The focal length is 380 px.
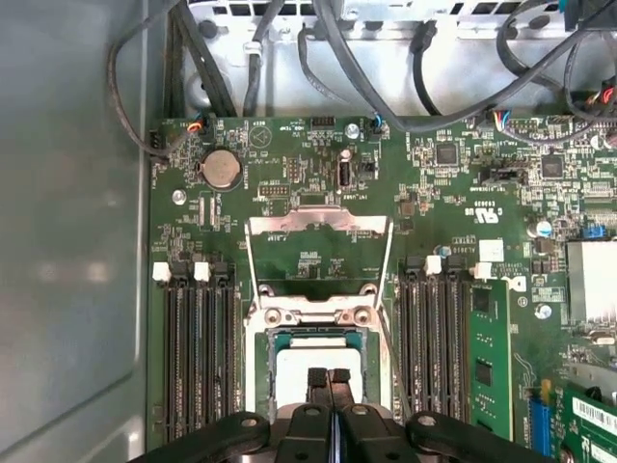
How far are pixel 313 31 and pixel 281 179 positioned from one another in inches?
3.66

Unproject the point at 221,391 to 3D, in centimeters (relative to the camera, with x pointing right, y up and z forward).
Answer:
(-4.4, -8.1, 19.9)

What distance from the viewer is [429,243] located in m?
0.206

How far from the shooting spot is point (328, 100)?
226 millimetres

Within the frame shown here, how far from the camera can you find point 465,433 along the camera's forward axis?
0.097 meters

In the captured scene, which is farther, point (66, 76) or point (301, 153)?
point (301, 153)

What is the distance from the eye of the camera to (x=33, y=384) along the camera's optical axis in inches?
4.81

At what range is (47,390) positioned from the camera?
129mm

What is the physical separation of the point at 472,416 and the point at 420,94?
6.85 inches

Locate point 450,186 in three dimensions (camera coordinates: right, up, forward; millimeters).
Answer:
(79, 27, 208)

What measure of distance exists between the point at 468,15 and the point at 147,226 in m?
0.218

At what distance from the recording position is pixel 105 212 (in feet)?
0.552

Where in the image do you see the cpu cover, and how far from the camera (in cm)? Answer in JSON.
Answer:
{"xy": [318, 224], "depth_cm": 20.7}

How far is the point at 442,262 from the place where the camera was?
0.197 meters

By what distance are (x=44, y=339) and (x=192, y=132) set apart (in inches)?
4.36

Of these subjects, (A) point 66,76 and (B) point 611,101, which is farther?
(B) point 611,101

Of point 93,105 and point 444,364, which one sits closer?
point 93,105

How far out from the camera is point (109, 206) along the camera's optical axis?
17.1cm
